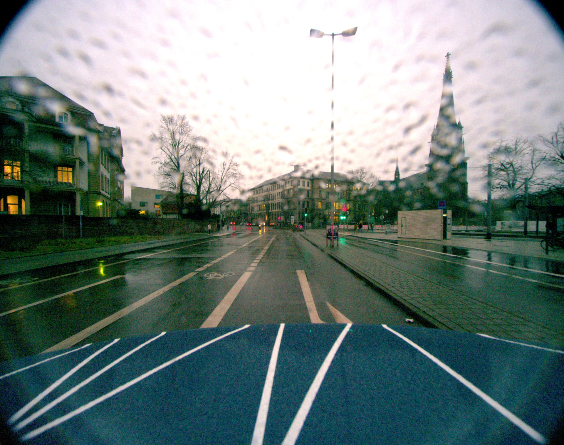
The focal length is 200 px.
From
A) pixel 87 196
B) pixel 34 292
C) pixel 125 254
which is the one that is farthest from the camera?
pixel 87 196

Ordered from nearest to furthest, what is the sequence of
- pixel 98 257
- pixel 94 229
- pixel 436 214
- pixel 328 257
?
pixel 328 257
pixel 98 257
pixel 436 214
pixel 94 229

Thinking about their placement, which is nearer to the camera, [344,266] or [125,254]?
[344,266]

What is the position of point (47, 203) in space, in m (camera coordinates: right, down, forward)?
(-32.83, -2.90, 27.62)

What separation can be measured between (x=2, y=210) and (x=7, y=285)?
34.5 metres

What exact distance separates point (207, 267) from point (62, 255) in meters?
8.82

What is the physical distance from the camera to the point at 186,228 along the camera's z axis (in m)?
30.2

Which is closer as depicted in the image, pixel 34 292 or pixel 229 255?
pixel 34 292

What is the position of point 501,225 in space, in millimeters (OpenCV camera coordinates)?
(35679, 189, 32356)

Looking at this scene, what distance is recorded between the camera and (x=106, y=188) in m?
36.3

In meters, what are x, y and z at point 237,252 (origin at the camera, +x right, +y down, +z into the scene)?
(-2.71, 1.65, 11.92)

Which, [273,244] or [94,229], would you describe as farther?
[94,229]

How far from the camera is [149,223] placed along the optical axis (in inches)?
1003

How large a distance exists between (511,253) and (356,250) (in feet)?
26.3

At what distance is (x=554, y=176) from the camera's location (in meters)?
38.9

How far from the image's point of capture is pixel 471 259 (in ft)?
29.9

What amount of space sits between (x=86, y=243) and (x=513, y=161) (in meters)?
69.6

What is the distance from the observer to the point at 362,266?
6781 millimetres

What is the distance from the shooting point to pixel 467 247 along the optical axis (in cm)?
1334

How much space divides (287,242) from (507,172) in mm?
55722

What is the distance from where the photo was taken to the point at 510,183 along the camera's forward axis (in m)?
42.8

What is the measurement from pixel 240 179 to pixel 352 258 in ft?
100

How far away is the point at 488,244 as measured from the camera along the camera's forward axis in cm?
1599
